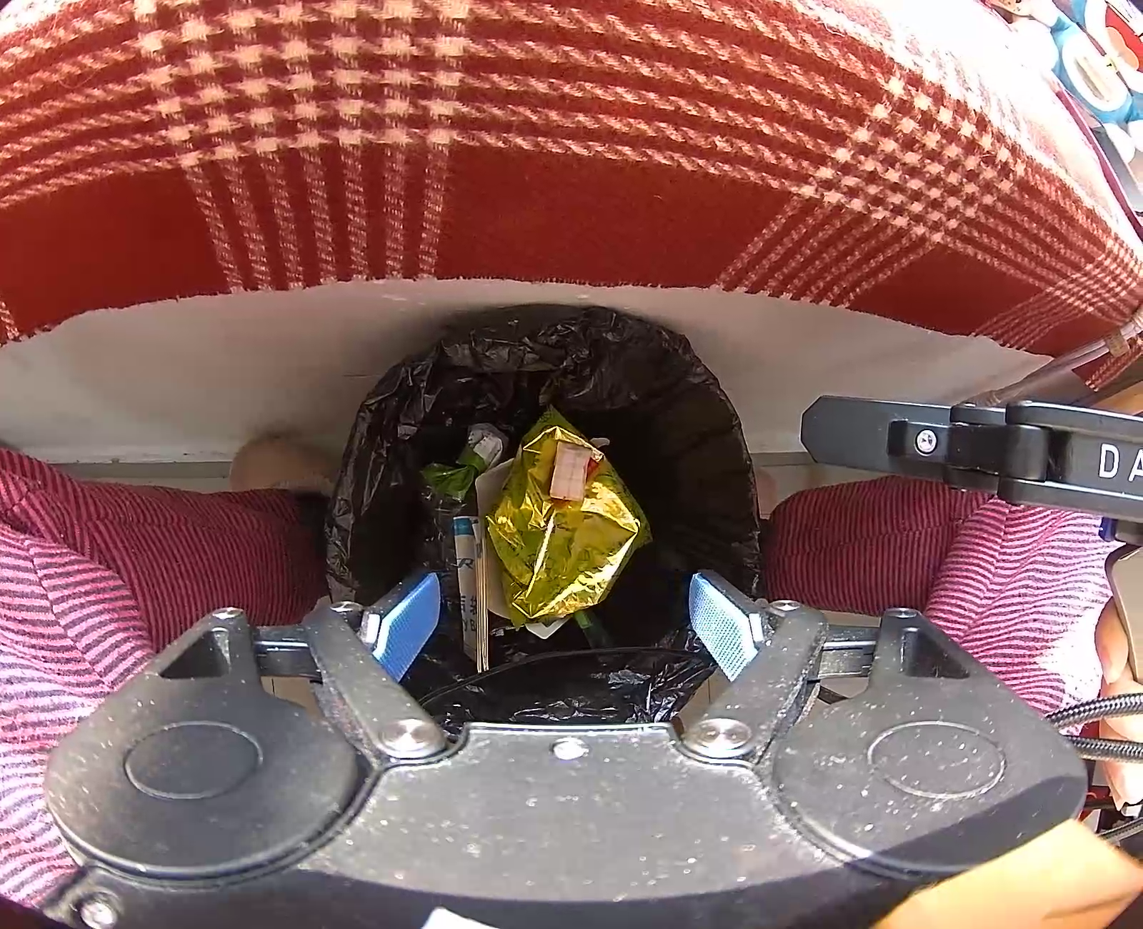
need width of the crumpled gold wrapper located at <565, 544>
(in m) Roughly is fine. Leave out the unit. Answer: 0.11
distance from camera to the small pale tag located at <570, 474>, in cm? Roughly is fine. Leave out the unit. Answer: 40
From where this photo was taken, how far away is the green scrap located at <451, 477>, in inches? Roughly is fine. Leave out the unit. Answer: 17
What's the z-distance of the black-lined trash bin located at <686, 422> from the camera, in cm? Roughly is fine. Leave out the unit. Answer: 38
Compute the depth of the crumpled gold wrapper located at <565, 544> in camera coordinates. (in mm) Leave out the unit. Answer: 394
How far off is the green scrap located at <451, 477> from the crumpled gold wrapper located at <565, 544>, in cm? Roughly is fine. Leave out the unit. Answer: 11
